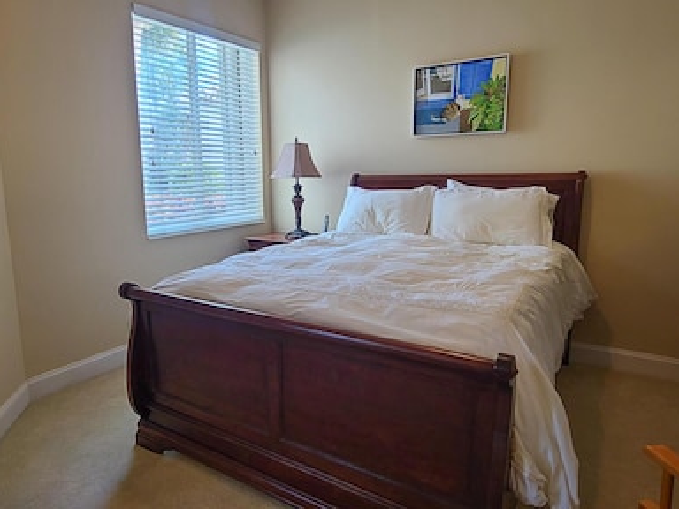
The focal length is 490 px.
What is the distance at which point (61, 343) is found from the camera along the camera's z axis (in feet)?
8.50

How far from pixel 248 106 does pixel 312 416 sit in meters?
2.76

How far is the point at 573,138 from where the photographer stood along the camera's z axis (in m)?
2.94

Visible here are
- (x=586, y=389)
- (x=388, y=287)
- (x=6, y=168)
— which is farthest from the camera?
(x=586, y=389)

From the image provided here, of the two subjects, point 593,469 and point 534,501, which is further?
point 593,469

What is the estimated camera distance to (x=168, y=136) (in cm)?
306

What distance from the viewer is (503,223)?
9.14 ft

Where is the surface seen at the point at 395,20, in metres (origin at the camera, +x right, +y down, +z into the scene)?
(0.36, -1.56, 3.31)

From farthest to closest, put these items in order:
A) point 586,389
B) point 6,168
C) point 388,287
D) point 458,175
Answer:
point 458,175, point 586,389, point 6,168, point 388,287

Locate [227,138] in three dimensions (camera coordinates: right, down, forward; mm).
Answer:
(-844, -859, 3557)

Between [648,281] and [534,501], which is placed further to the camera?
[648,281]

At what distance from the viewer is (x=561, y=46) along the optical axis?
113 inches

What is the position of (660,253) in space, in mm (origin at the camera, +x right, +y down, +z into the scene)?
(1723, -5, 2835)

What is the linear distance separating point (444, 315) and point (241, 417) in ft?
2.85

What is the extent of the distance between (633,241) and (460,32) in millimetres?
1593

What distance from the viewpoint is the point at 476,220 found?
2.85 m

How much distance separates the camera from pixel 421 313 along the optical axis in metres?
1.56

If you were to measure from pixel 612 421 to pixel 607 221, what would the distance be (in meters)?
1.12

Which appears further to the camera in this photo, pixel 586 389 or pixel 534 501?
pixel 586 389

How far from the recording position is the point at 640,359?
297 centimetres

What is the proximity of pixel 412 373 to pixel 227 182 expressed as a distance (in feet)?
8.42

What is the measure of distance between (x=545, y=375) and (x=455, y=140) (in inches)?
84.0

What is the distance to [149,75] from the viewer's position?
9.51ft
